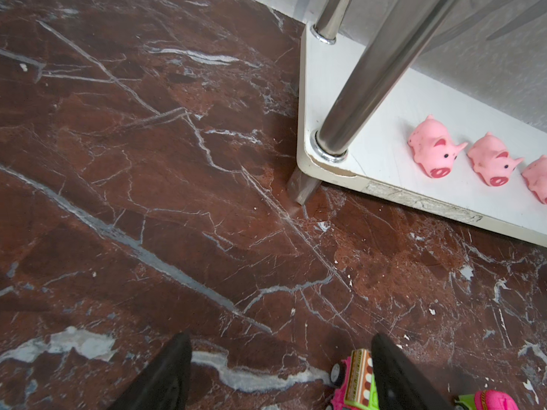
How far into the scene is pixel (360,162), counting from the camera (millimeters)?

Around 191 millimeters.

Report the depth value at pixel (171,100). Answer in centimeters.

It's 25.0 centimeters away.

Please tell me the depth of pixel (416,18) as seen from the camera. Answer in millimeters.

Maybe 111 millimeters.

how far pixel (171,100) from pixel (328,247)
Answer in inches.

It's about 7.8 inches.

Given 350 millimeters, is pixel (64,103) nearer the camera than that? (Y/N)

Y.

